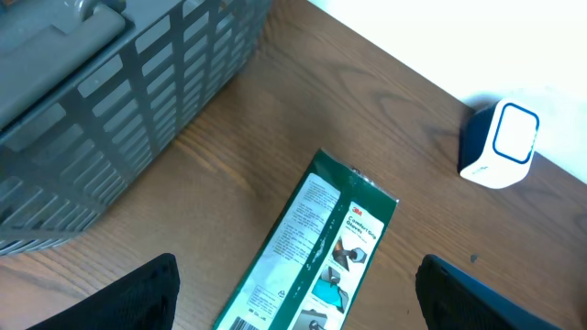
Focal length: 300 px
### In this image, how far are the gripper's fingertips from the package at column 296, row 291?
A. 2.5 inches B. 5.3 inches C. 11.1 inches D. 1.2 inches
C

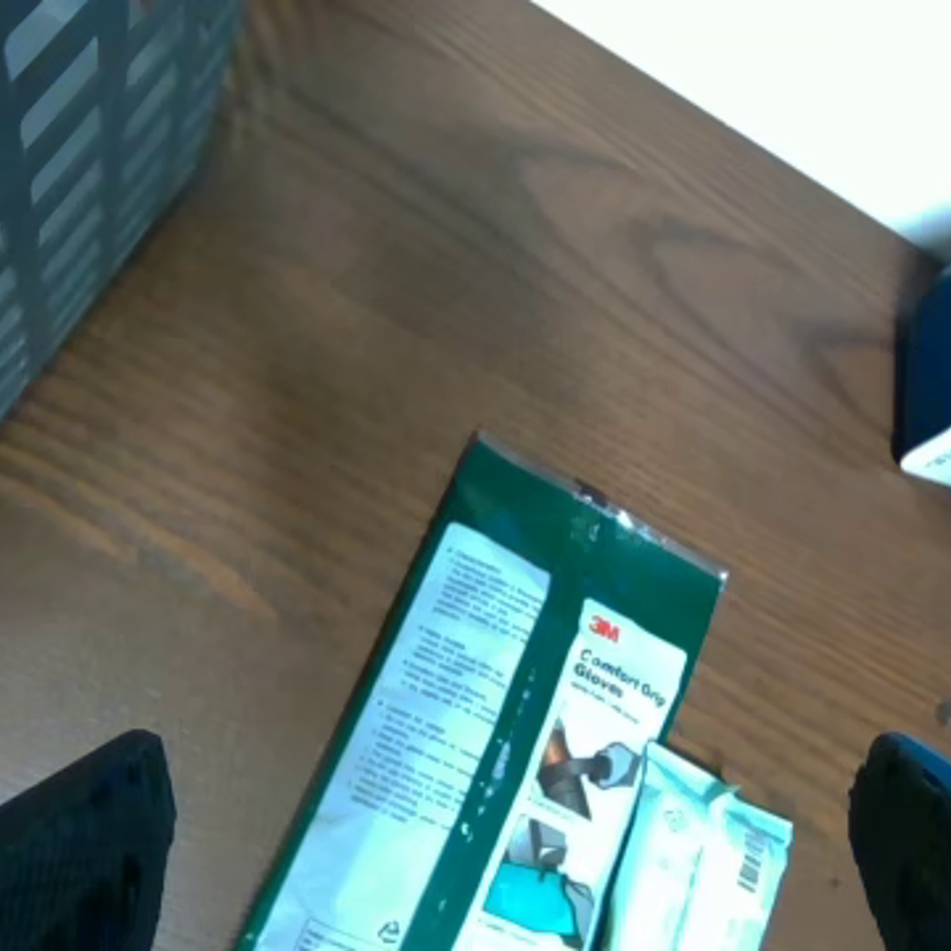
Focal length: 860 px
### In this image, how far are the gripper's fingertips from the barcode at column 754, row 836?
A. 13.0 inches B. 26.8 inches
A

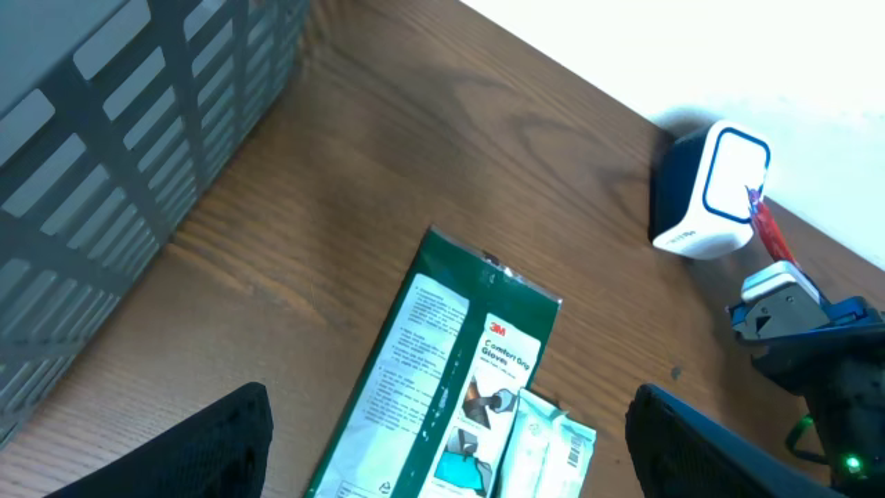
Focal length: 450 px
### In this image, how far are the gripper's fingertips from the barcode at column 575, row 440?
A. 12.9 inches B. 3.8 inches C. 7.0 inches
A

